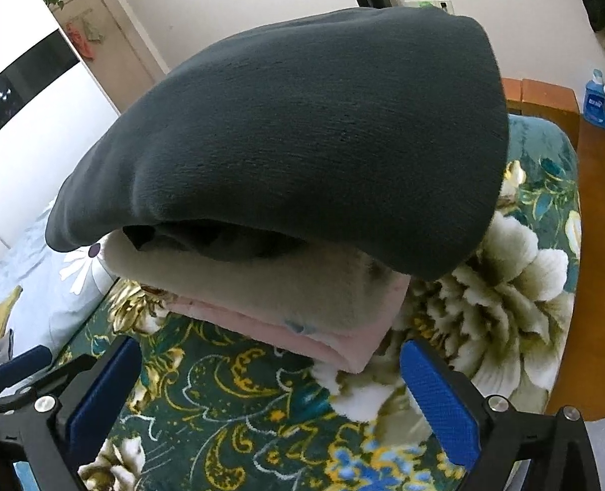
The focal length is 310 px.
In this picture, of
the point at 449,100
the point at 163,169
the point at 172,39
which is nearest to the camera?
the point at 449,100

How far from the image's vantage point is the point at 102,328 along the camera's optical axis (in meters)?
0.410

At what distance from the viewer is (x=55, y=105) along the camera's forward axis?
1.185 meters

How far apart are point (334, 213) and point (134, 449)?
1.134 ft

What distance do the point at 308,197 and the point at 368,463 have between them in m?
0.212

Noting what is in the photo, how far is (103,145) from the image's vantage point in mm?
135

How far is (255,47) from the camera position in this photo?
100 mm

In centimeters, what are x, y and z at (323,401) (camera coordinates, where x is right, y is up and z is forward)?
(2.0, -13.1, 23.7)

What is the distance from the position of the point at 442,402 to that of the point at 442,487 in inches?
6.36

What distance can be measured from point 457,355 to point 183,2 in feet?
9.271

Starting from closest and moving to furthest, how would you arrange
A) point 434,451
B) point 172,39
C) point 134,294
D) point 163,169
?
point 163,169 < point 434,451 < point 134,294 < point 172,39

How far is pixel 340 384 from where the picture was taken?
243 mm

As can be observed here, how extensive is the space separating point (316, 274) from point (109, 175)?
0.116 metres

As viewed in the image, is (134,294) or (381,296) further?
(134,294)

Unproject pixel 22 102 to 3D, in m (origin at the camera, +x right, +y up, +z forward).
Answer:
(-1.495, 0.810, 1.020)

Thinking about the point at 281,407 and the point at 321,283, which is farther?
the point at 281,407

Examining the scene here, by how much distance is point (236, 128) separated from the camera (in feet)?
0.304

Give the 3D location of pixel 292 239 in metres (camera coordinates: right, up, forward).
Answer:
(-0.005, 0.003, 0.166)

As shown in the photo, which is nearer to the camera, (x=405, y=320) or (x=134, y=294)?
(x=405, y=320)

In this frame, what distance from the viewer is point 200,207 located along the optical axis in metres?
0.101

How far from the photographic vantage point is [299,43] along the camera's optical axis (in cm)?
9.5

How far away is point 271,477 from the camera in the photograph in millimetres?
202

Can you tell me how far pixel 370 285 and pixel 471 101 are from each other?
4.16 inches
